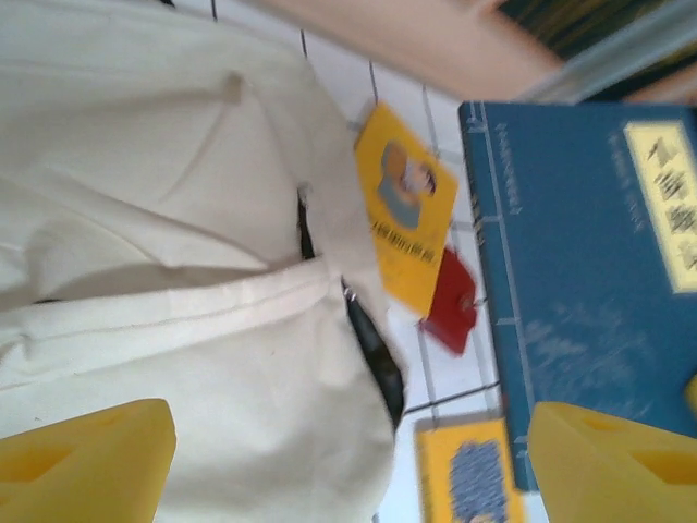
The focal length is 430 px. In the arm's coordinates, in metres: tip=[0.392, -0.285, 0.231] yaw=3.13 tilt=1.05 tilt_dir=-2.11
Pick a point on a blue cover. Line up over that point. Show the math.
Blue cover: at (594, 331)
Going straight down, the gripper lands at: (118, 431)
Offset right in the image ≈ 0.139 m
Offset up in the image ≈ 0.041 m
Image right, in the arm's axes = (cos(yaw), sin(yaw)) = (cos(3.13), sin(3.13)) = (-1.000, 0.012)
Image up, in the arm's axes = (-sin(yaw), cos(yaw)) = (-0.012, -1.000)
Move = offset right × image right + offset up × image up = 0.139 × (-1.000, 0.012) + 0.041 × (-0.012, -1.000) = (-0.139, -0.039) m
Goal = tip + move = (0.392, -0.285) + (-0.139, -0.039) = (0.253, -0.324) m
Length of the move = √((-0.139)² + (-0.039)²) = 0.144 m
Already lined up (within 0.02 m)? 0.144 ≥ 0.02, so no
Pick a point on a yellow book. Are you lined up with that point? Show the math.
Yellow book: at (410, 191)
Going straight down, the gripper lands at: (118, 431)
Offset right in the image ≈ 0.254 m
Offset up in the image ≈ 0.252 m
Image right, in the arm's axes = (cos(yaw), sin(yaw)) = (cos(3.13), sin(3.13)) = (-1.000, 0.012)
Image up, in the arm's axes = (-sin(yaw), cos(yaw)) = (-0.012, -1.000)
Move = offset right × image right + offset up × image up = 0.254 × (-1.000, 0.012) + 0.252 × (-0.012, -1.000) = (-0.257, -0.249) m
Goal = tip + move = (0.392, -0.285) + (-0.257, -0.249) = (0.135, -0.534) m
Length of the move = √((-0.257)² + (-0.249)²) = 0.358 m
Lined up (within 0.02 m)? 0.358 ≥ 0.02, so no
